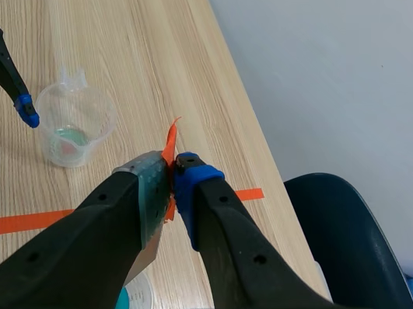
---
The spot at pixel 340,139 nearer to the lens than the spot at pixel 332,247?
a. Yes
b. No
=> b
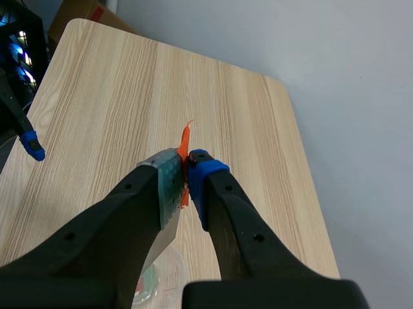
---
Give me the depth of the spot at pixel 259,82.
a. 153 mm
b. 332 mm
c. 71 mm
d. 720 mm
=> d
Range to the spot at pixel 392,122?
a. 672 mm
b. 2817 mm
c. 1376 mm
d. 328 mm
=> a
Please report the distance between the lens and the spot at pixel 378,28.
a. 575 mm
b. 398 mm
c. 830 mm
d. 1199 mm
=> a
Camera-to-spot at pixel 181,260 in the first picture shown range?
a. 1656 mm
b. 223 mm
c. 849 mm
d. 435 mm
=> d
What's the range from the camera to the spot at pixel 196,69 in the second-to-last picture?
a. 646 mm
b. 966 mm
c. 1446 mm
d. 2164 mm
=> a
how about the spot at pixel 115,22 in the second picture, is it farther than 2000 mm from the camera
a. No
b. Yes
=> a
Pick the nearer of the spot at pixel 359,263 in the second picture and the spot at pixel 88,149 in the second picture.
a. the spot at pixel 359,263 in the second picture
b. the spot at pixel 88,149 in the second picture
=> b
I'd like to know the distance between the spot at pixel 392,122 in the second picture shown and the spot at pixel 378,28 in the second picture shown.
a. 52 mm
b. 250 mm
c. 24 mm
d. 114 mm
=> b
